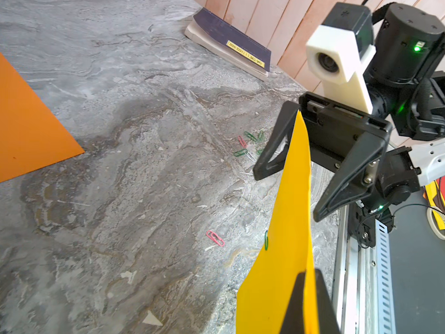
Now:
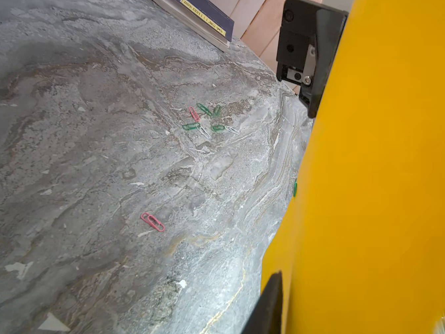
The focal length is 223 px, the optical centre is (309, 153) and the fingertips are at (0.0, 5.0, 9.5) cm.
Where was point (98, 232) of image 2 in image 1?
[177, 247]
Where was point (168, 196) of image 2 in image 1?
[226, 215]
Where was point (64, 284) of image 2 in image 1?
[157, 289]
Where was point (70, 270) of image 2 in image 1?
[160, 278]
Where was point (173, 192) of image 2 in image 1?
[229, 212]
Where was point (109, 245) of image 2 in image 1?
[184, 258]
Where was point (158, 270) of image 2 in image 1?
[221, 279]
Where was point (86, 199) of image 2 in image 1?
[168, 221]
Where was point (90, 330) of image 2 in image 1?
[176, 326]
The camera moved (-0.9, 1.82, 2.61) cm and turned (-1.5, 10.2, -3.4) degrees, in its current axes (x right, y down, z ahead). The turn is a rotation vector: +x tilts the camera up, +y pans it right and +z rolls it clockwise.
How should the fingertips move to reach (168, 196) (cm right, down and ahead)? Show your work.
Same point in image 1: (226, 215)
Lens distortion: small, but non-square pixels can throw off triangulation
Depth ≈ 27.1 cm
Right of the camera ≈ -17.1 cm
Down from the camera ≈ 4.9 cm
From the fingertips = (right, down, depth) - fingertips = (-17.1, 4.9, 27.1) - (0.0, 5.0, 9.5) = (-17.1, -0.1, 17.6) cm
Between the fingers? no
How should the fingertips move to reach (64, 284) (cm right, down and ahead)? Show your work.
Same point in image 1: (157, 289)
Lens distortion: small, but non-square pixels can throw off triangulation
Depth ≈ 18.4 cm
Right of the camera ≈ -20.3 cm
Down from the camera ≈ 10.2 cm
From the fingertips = (right, down, depth) - fingertips = (-20.3, 10.2, 18.4) - (0.0, 5.0, 9.5) = (-20.3, 5.2, 8.9) cm
Between the fingers? no
